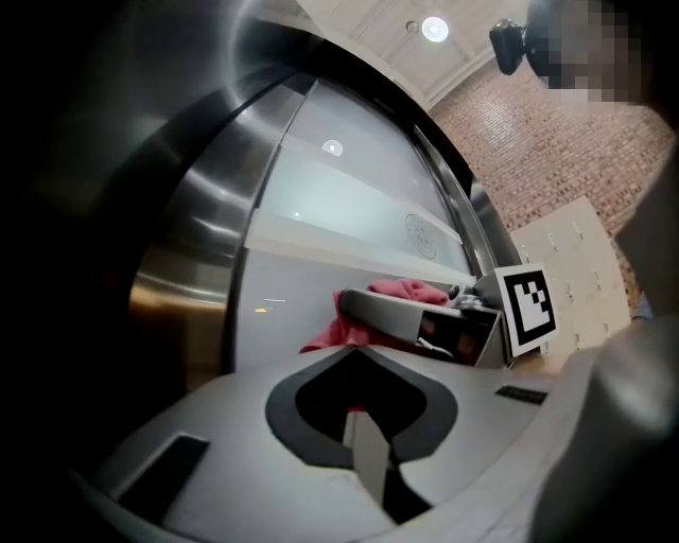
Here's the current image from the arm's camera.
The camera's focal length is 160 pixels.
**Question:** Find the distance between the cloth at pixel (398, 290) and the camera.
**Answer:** around 14.8 centimetres

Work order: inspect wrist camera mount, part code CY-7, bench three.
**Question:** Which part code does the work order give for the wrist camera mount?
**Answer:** The part code for the wrist camera mount is CY-7.

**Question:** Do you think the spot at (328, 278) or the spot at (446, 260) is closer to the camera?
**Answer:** the spot at (328, 278)

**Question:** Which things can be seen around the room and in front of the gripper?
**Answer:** Red cloth, grey open box, black-and-white square marker, brick wall, ceiling light, shiny metal panels

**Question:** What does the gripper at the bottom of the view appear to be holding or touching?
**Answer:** A flat, thin grey object

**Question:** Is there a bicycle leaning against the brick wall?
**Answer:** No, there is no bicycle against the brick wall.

